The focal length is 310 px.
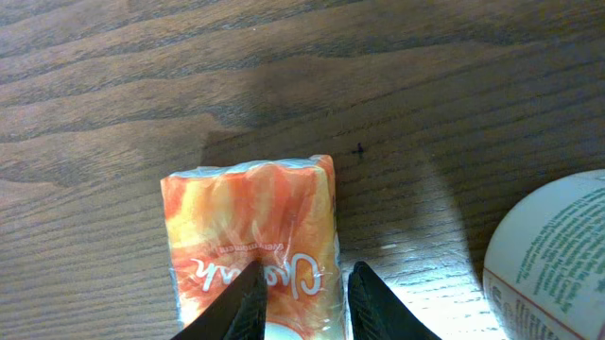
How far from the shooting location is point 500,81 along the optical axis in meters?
0.094

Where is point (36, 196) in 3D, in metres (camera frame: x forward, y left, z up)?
(0.134, 0.119, -0.012)

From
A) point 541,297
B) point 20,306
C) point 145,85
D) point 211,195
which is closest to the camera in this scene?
point 541,297

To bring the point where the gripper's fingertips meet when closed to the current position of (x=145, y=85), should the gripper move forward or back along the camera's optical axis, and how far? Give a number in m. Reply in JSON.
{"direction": "forward", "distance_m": 0.022}

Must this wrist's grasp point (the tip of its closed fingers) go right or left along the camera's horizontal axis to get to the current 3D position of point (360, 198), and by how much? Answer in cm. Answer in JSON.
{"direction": "right", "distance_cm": 2.0}

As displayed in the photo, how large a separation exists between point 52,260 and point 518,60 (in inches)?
7.83

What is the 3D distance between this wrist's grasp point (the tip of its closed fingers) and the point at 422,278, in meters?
0.044

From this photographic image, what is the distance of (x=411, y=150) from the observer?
10.2 centimetres

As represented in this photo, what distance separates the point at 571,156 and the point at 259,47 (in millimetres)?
106

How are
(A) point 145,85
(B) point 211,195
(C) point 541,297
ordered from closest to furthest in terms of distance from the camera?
(C) point 541,297, (B) point 211,195, (A) point 145,85

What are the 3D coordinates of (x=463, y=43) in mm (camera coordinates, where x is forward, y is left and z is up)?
(94, -49, 39)

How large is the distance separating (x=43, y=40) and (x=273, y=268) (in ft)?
0.429

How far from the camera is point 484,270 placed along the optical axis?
0.317ft

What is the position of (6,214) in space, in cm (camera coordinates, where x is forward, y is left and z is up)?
(13.9, 13.6, -2.0)

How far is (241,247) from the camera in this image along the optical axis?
0.090m

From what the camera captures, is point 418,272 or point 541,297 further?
point 418,272

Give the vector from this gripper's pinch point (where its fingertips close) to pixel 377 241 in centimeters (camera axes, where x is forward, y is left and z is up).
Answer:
(1.3, -2.6, 0.9)

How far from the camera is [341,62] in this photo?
0.335 ft

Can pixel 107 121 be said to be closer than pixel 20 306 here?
Yes

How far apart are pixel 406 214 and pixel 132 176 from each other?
10.7 cm

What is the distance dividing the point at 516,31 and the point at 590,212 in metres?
0.057

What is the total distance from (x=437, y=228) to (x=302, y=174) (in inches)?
2.08

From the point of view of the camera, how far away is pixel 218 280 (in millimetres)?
92

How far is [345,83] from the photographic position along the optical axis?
103 mm

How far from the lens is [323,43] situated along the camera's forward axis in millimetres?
102

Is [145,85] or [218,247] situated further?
[145,85]

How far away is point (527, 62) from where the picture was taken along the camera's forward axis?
3.63 inches
